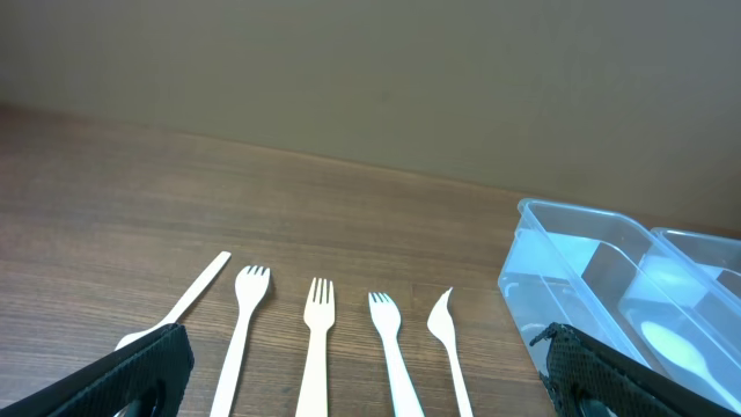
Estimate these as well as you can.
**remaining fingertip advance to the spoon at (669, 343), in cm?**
18.7

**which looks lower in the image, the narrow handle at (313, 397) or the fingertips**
the narrow handle at (313, 397)

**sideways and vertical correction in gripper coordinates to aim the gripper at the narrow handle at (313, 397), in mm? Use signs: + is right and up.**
[-39, -158]

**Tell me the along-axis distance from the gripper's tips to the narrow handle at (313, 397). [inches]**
4.1

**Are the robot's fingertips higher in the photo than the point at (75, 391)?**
yes

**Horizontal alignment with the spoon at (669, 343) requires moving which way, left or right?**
right

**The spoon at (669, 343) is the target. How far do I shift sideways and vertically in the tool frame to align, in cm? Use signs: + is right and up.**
[27.9, -19.2]

